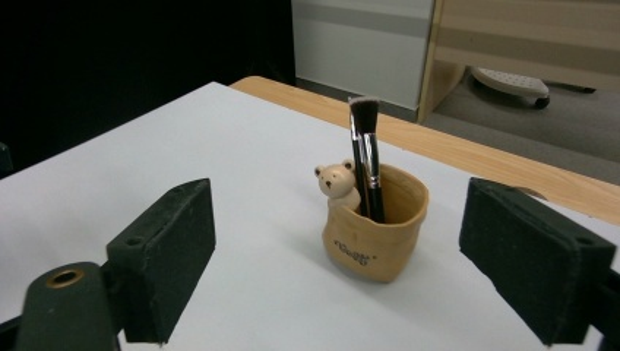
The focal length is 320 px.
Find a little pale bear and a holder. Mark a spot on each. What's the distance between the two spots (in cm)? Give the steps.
Little pale bear: pixel (334, 174), depth ~ 23.3 cm
Holder: pixel (370, 246), depth ~ 24.2 cm
Gap in the image plane ~ 6.1 cm
Depth gap = 24.2 - 23.3 = 0.9 cm
Total distance = sqrt(gap in the image plane**2 + depth gap**2) = sqrt(6.1**2 + 0.9**2) = 6.2 cm
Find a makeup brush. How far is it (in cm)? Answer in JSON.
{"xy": [364, 104], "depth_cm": 26.2}
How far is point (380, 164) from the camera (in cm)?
27.7
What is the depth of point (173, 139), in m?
0.472
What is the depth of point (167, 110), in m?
0.542
